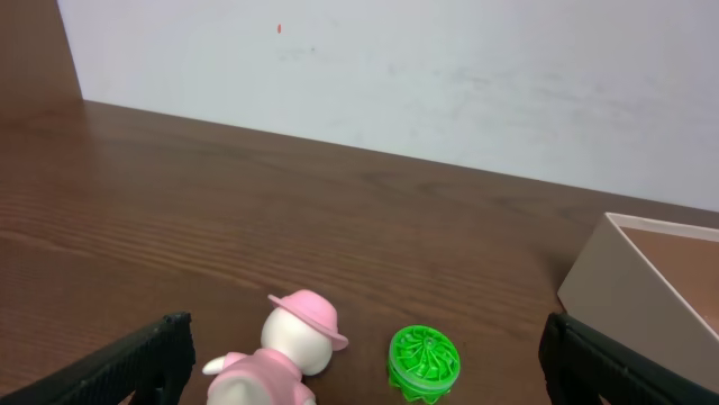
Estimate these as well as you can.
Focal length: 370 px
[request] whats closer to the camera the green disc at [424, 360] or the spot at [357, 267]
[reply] Checking the green disc at [424, 360] against the spot at [357, 267], the one with less depth is the green disc at [424, 360].
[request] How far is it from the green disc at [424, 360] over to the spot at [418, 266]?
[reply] The real-world distance between the green disc at [424, 360] and the spot at [418, 266] is approximately 136 mm.
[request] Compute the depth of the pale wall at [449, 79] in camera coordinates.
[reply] The distance between the camera and the pale wall at [449, 79] comes out to 533 mm.
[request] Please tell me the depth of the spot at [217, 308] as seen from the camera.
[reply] The estimated depth of the spot at [217, 308] from the camera is 298 mm.
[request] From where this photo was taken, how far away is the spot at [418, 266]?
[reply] Measured from the camera, the spot at [418, 266] is 382 mm away.
